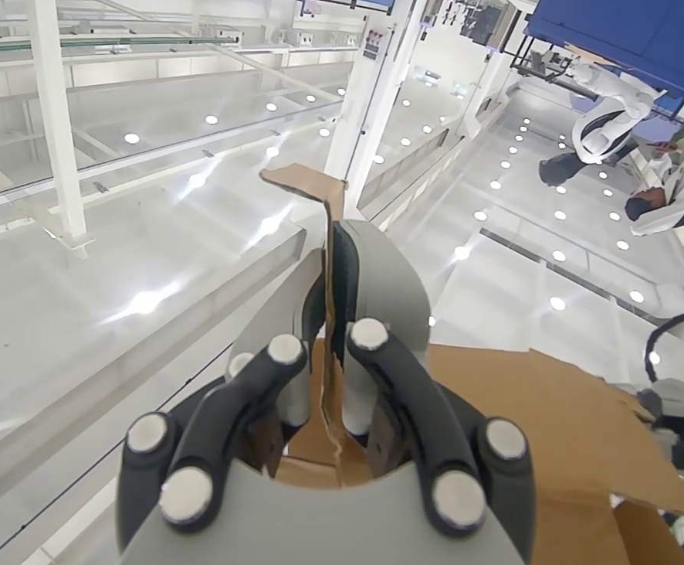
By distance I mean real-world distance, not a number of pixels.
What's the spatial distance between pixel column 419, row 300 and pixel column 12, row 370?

178.1 inches.

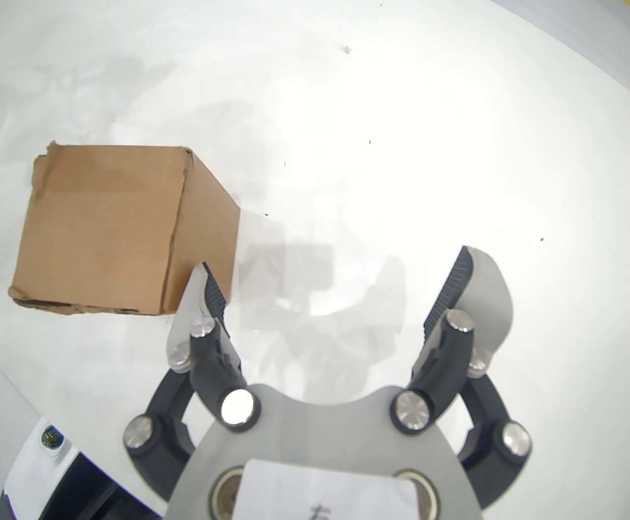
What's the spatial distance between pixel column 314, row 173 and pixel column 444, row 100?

5.8 inches.

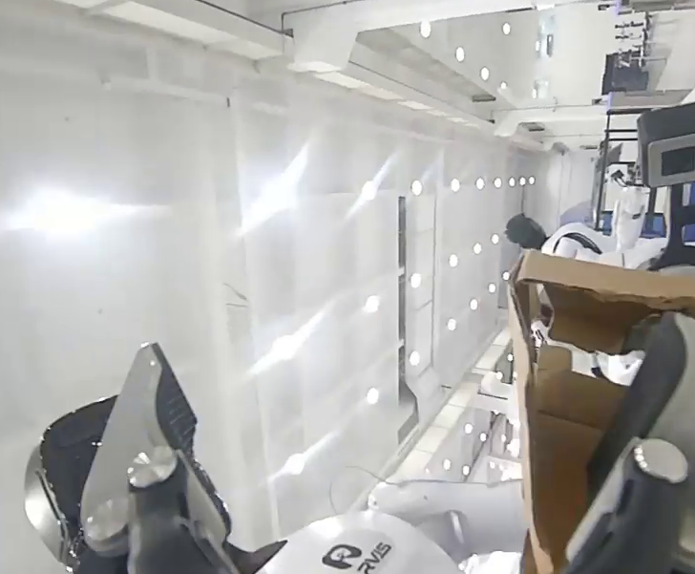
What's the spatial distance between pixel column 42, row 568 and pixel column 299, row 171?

164.7 inches.

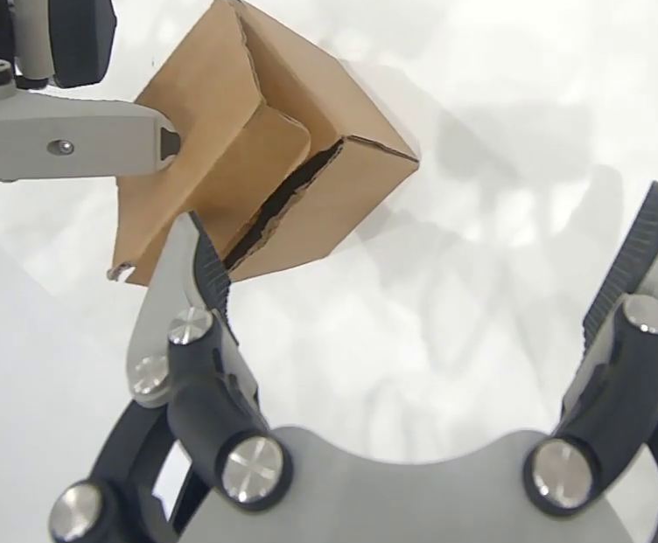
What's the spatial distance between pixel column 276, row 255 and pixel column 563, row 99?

5.8 inches.

